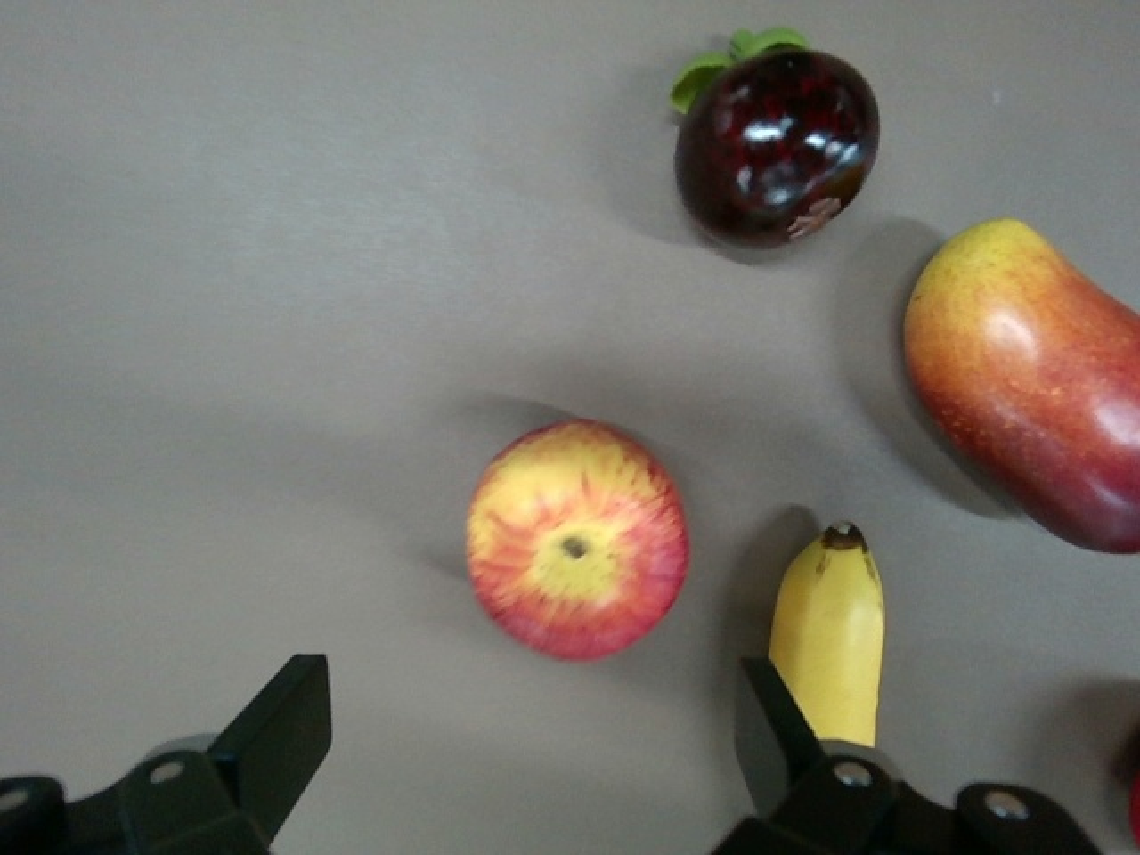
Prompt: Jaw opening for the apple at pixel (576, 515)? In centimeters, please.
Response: 7.1 cm.

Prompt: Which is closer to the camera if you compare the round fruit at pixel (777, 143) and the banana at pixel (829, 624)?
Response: The round fruit.

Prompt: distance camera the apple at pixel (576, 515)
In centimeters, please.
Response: 20.4 cm.

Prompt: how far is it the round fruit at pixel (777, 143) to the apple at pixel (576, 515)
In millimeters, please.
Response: 123 mm.

